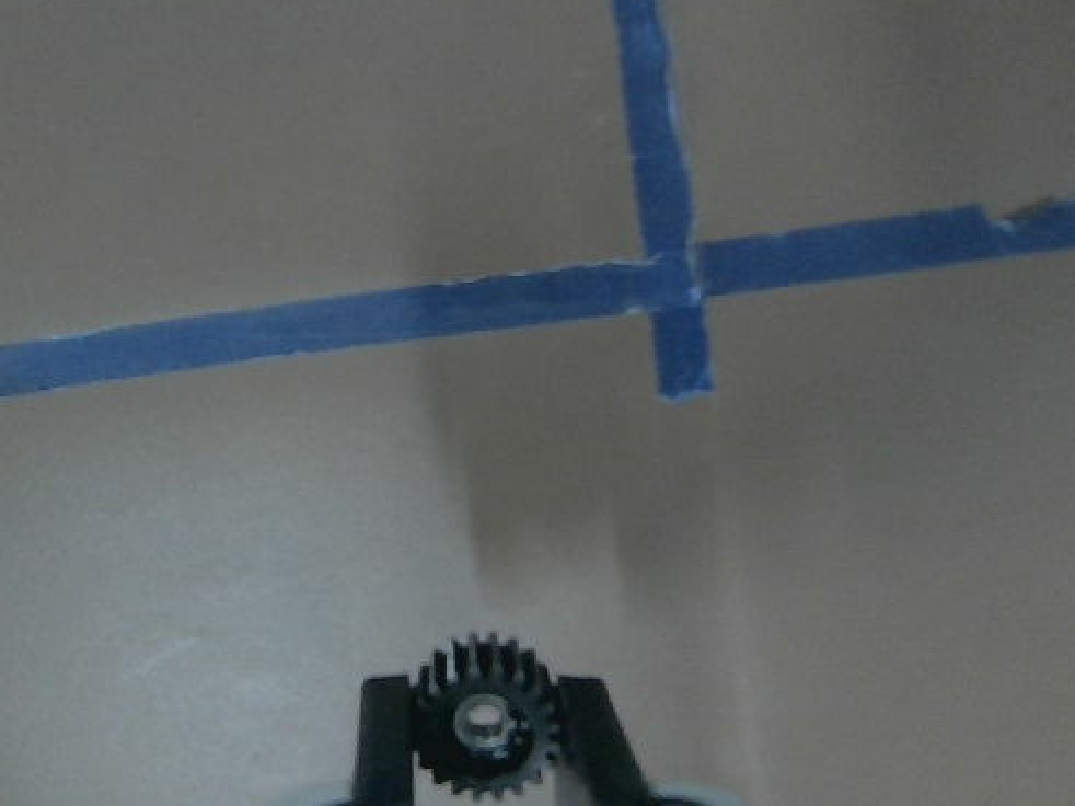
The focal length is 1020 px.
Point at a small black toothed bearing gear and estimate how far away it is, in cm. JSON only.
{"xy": [487, 726], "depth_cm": 15.0}
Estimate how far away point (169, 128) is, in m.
0.19
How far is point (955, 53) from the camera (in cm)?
17.7
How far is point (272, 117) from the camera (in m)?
0.19
